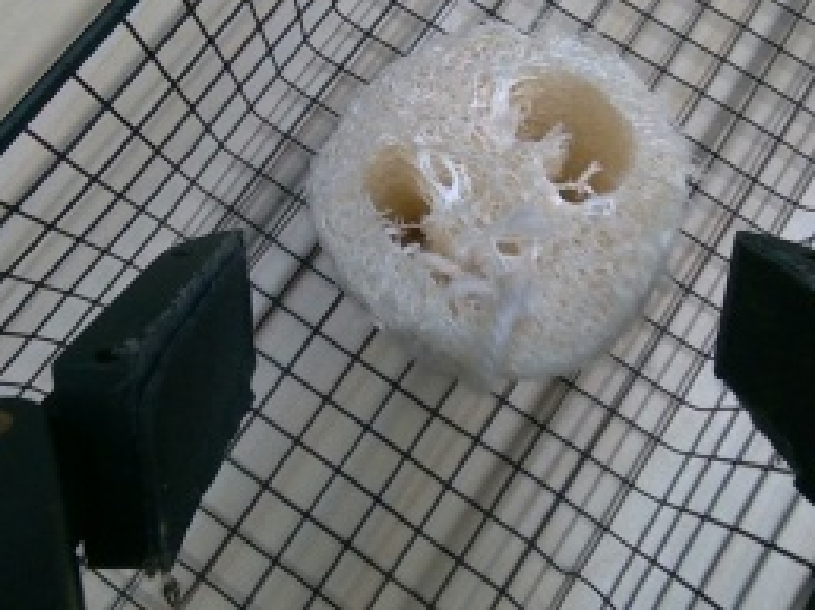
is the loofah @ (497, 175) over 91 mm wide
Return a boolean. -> false
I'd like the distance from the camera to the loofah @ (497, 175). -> 10.8 cm
